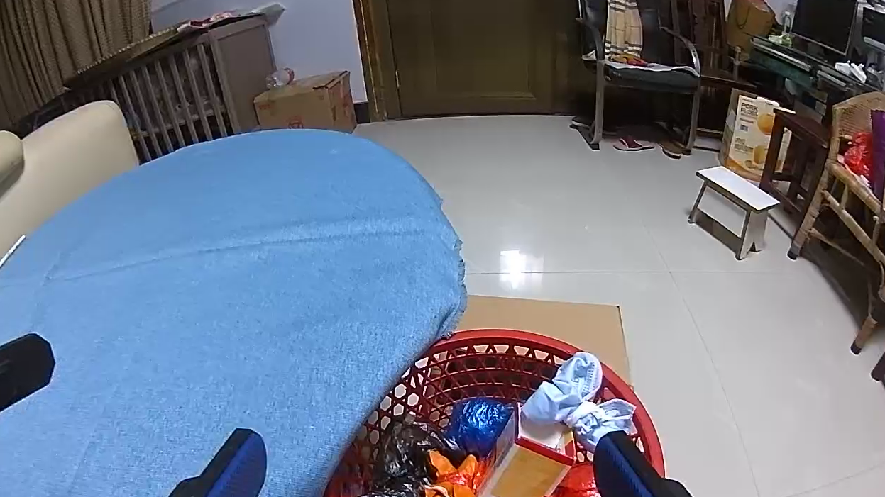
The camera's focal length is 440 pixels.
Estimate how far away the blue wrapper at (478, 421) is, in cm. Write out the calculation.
Physical size ≈ 5.0 cm
Opposite edges: (474, 455), (482, 397)
Apparent size = √((482 − 474)² + (455 − 397)²) = 59 px
Depth = focal length × physical size ÷ apparent size = 440 × 5.0 ÷ 59 = 37.3 cm
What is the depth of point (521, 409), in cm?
32.2
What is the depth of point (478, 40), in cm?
226.4
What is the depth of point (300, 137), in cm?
71.6
